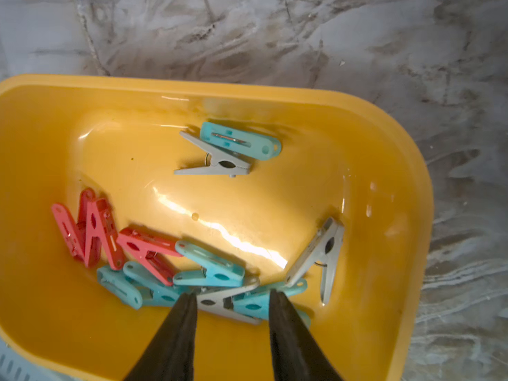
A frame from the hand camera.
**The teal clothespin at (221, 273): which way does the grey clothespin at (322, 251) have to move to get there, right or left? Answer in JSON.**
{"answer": "left"}

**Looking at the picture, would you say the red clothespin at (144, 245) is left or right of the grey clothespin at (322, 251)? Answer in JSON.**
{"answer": "left"}

